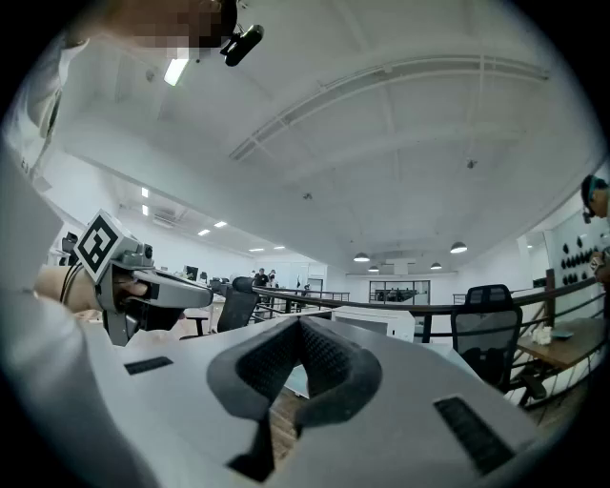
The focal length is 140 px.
Q1. The surface at (312,266) farther than the surface at (240,219) by?
A1. 3.43 metres

